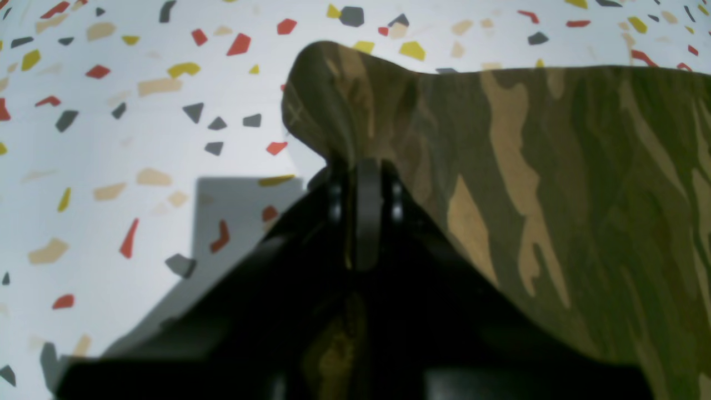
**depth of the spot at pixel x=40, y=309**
3.7 inches

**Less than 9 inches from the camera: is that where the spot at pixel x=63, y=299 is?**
yes

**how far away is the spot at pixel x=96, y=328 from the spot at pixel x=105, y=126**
2.9 inches

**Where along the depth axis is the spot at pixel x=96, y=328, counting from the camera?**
3.7 inches

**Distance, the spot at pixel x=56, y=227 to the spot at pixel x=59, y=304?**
1.0 inches

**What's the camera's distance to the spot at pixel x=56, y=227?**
4.0 inches

